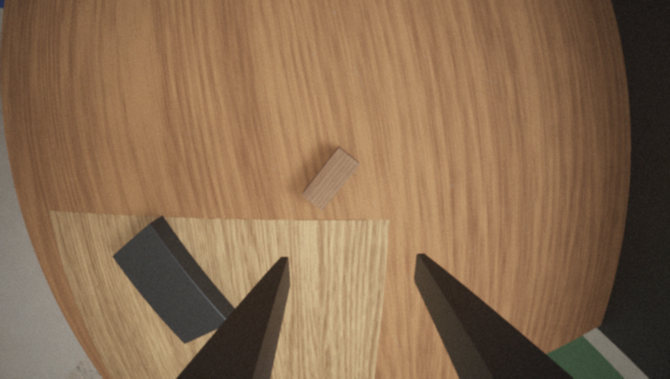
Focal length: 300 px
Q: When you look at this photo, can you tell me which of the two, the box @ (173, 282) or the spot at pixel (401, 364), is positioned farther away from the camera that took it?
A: the spot at pixel (401, 364)
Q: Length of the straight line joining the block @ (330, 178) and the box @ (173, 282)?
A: 19.4 cm
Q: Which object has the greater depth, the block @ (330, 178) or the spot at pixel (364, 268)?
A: the spot at pixel (364, 268)
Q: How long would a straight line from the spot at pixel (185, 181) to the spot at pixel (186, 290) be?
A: 11.1 cm
